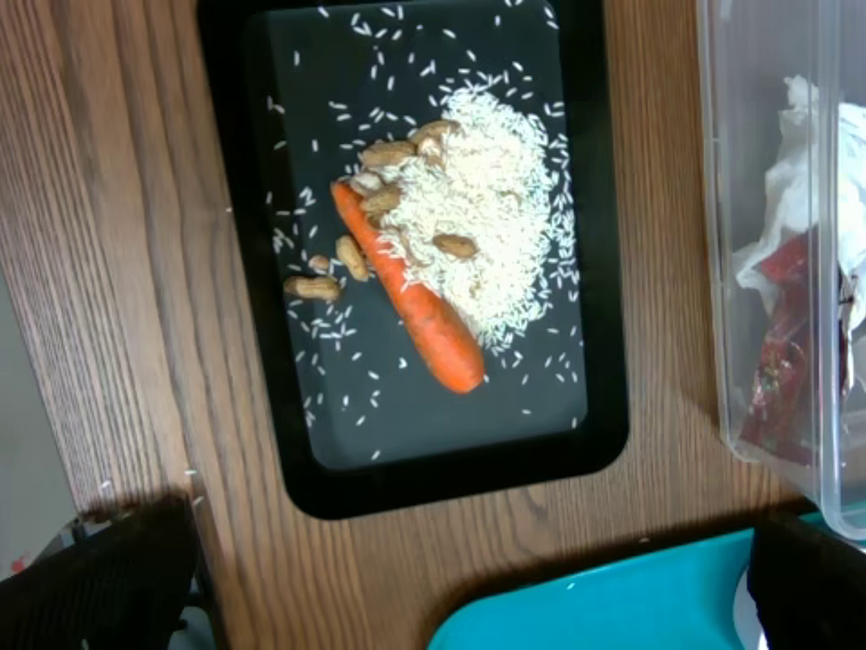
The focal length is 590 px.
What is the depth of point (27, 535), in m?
0.311
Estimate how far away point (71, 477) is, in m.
0.311
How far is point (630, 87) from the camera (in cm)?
32.7
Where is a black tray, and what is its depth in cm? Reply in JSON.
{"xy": [506, 436], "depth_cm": 35.1}
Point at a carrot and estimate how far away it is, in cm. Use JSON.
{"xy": [446, 345], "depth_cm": 31.1}
